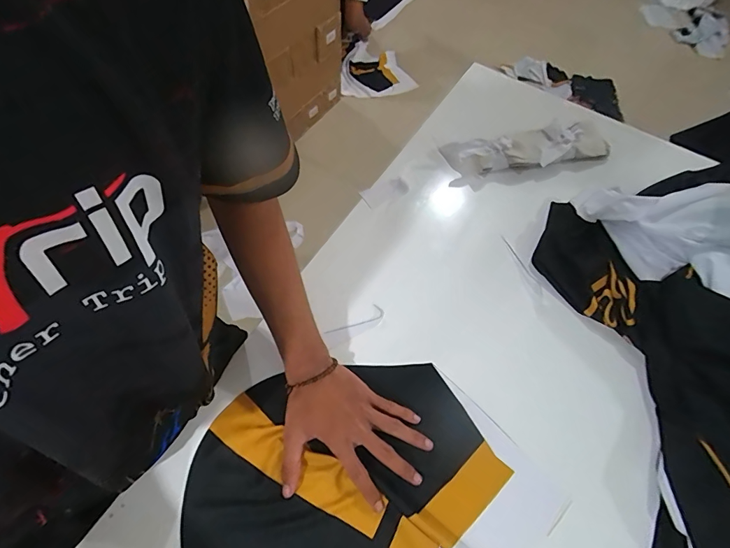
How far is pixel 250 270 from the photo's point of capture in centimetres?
45.5

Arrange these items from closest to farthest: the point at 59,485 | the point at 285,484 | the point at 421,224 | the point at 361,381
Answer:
the point at 59,485 → the point at 285,484 → the point at 361,381 → the point at 421,224

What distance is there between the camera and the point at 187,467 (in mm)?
450

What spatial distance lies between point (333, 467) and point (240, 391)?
0.15 metres

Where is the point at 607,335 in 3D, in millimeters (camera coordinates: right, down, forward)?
(326, 83, 530)

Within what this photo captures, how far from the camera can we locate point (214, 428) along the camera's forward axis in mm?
468

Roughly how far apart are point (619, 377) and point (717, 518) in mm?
158

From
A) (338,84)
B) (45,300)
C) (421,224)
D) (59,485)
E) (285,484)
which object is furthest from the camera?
(338,84)

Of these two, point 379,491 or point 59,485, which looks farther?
point 379,491

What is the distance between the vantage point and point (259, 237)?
1.437 ft

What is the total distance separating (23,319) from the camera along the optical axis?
202 mm

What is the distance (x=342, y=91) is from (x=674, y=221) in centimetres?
176.4

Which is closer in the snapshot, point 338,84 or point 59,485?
point 59,485

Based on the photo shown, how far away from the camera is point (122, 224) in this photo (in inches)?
8.65

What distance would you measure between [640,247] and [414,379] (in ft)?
1.20

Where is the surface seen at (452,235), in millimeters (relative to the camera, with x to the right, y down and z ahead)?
(142, -63, 643)

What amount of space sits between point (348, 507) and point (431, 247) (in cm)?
37.9

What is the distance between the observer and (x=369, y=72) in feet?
6.68

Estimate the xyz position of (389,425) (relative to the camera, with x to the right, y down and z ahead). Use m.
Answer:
(0.029, 0.178, 0.465)

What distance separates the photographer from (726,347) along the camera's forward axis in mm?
459

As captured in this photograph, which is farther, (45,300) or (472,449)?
(472,449)

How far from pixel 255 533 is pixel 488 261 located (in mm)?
469

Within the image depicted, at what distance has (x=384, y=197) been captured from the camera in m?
0.65
